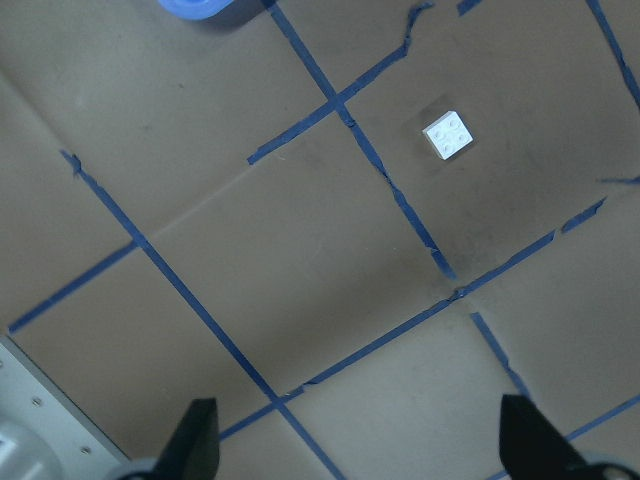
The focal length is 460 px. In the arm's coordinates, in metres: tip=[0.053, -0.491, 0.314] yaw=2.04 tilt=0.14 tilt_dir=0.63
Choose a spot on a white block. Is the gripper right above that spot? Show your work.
White block: at (447, 134)
Where the gripper would land: (327, 225)
Error right in the picture ≈ 0.112 m
Error up in the picture ≈ 0.089 m
Picture right, in the arm's axes = (cos(yaw), sin(yaw)) = (cos(2.04), sin(2.04)) = (-0.452, 0.892)
Picture up, in the arm's axes = (-sin(yaw), cos(yaw)) = (-0.892, -0.452)
Move = error right · picture right + error up · picture up = 0.112 · (-0.452, 0.892) + 0.089 · (-0.892, -0.452) = (-0.130, 0.060) m
Goal = tip + move = (0.053, -0.491) + (-0.130, 0.060) = (-0.077, -0.431) m
Distance to move = √((-0.130)² + 0.060²) = 0.143 m
Lined up (within 0.02 m)? 0.143 ≥ 0.02, so no
